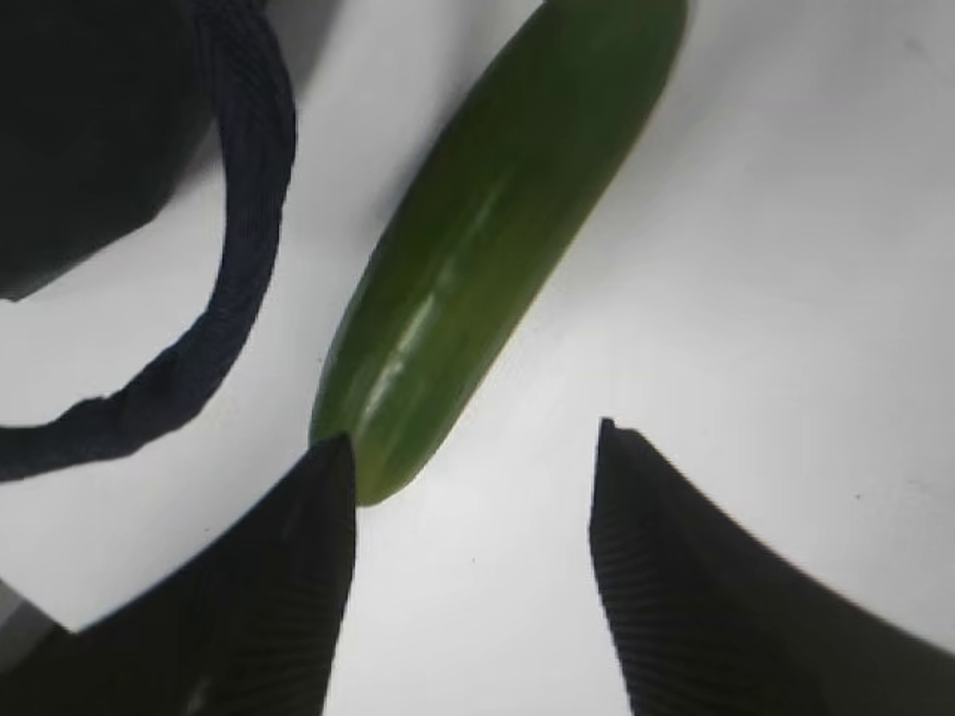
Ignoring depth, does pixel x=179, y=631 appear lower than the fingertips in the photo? yes
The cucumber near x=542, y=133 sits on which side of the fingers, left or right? right
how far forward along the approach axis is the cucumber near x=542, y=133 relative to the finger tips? 3.4 inches
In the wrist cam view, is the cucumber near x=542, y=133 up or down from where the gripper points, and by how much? up: 1.7 inches
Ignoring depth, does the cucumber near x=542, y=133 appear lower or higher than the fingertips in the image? higher
